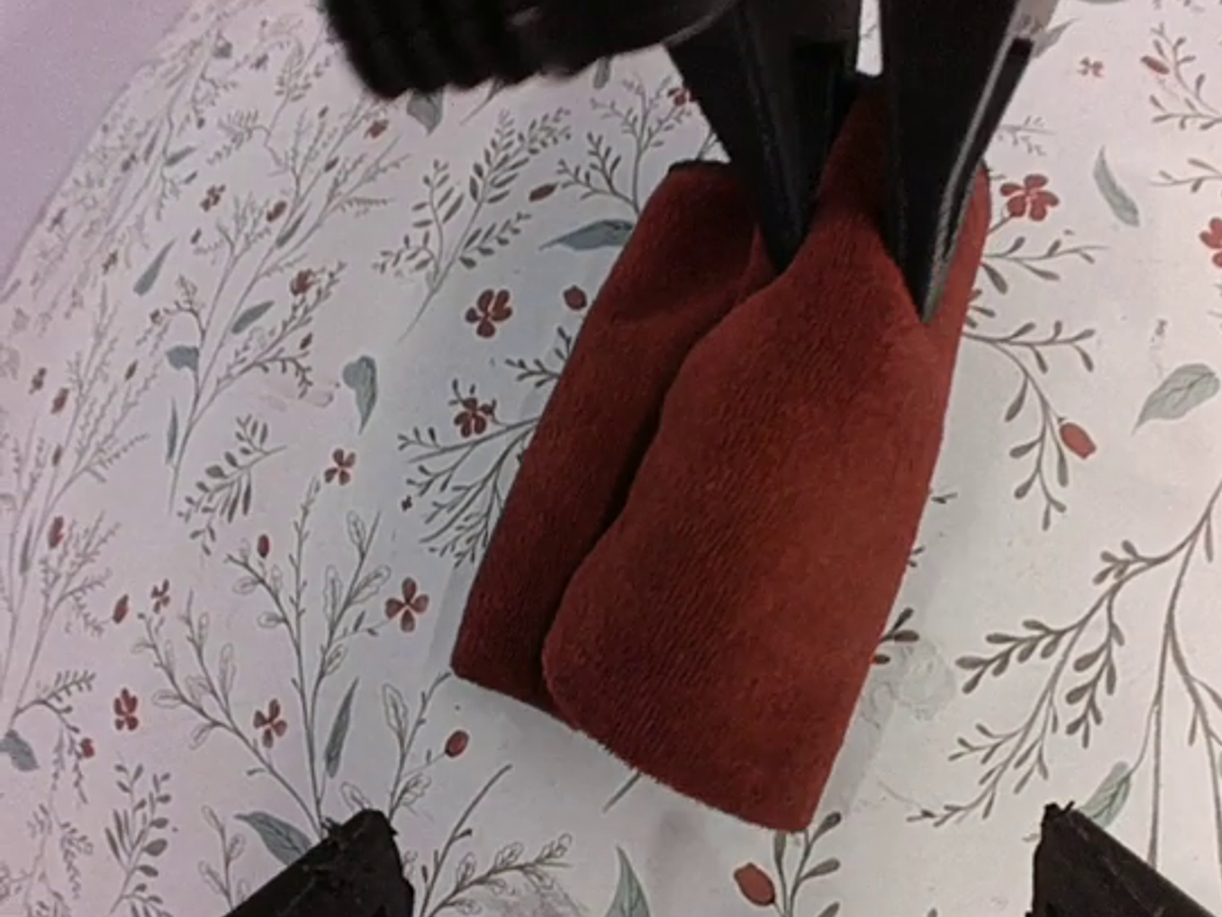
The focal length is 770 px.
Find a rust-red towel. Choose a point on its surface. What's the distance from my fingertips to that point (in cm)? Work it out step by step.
Where the fingertips would meet: pixel (719, 863), depth ≈ 9.4 cm
Rust-red towel: pixel (719, 622), depth ≈ 12.5 cm
Ahead = object depth − fingertip depth = 12.5 − 9.4 = 3.1 cm
Right of the fingertips ≈ 0.0 cm
Down from the fingertips ≈ -2.7 cm
Straight-line distance = √(ahead² + right² + down²) = √(3.1² + 0.0² + (-2.7)²) = 4.1 cm
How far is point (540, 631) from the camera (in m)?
0.17
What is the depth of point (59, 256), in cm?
33.0
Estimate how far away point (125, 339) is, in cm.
28.0
